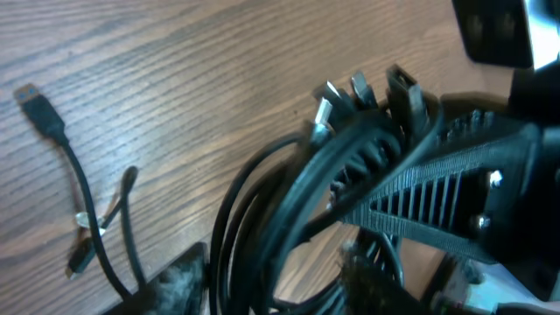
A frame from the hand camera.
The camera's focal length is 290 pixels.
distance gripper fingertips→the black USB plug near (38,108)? around 7.9 in
